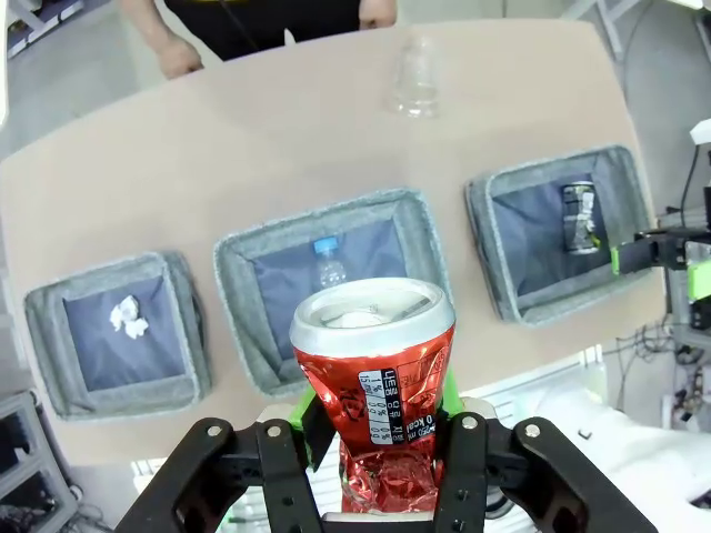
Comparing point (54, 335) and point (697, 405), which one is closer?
point (54, 335)

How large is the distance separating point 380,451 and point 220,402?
536mm

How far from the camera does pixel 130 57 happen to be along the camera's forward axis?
138.8 centimetres

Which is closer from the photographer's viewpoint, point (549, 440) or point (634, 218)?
point (549, 440)

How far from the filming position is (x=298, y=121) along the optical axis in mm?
570

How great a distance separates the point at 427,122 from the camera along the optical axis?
58.3cm

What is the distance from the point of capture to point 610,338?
61.7 cm

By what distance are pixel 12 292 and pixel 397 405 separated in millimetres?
786

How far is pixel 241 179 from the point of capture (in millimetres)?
568

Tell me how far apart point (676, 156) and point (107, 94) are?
275.6 cm

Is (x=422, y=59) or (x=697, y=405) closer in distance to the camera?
(x=422, y=59)

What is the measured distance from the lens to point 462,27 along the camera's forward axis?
0.580m

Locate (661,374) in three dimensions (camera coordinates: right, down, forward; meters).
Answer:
(1.519, 0.513, 1.581)

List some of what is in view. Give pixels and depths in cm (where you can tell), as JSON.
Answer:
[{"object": "crushed dark can", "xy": [576, 217], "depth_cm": 56.0}, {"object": "clear plastic bottle", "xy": [328, 269]}, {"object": "crushed red aluminium can", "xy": [373, 366], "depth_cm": 9.6}]

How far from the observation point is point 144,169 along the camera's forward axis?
55.7 centimetres

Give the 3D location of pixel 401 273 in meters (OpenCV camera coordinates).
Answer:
(0.060, 0.001, 0.583)

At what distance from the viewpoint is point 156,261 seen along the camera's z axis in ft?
1.725

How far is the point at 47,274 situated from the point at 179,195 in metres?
0.294
